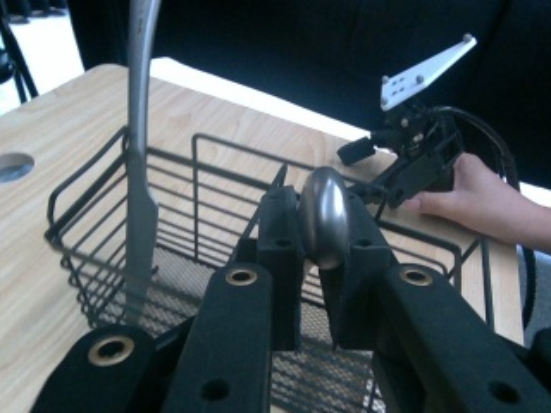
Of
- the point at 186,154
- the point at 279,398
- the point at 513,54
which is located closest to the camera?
the point at 279,398

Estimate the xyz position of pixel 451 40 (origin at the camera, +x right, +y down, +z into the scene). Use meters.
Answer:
(0.487, -0.459, 1.028)

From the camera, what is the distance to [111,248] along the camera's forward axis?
12.77 inches

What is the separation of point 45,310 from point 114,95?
32.1cm

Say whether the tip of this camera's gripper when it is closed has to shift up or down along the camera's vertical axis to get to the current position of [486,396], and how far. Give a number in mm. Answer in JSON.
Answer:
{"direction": "down", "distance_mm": 17}

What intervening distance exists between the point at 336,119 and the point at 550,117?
24.76 inches

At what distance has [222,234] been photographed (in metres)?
0.351

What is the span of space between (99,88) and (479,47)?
38.58 inches

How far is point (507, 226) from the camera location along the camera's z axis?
35.4 cm

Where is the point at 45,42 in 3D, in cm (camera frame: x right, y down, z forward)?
(-113.4, -81.2, 180.6)

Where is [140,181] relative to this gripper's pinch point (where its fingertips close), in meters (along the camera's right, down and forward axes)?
(-0.090, -0.022, 0.109)

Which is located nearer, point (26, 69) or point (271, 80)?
point (26, 69)

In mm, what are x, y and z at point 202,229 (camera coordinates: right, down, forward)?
(-69, 22, 353)

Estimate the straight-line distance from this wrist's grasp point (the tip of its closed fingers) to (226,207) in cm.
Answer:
27.1

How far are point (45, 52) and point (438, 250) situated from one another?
2002mm

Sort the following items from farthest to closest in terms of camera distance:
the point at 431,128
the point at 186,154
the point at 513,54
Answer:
the point at 513,54 → the point at 186,154 → the point at 431,128

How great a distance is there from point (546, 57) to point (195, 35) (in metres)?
1.121

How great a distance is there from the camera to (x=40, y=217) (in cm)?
33.9

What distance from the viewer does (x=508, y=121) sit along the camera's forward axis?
1091 mm

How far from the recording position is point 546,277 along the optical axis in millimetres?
1122

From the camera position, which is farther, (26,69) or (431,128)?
(26,69)

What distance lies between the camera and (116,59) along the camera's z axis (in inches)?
52.56

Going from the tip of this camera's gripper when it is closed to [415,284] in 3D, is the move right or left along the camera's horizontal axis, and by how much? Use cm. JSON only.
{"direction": "right", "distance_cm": 1.8}

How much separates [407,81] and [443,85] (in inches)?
35.72

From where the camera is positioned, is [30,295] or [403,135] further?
[403,135]

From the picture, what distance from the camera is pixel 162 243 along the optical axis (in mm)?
338

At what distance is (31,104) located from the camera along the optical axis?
0.464m
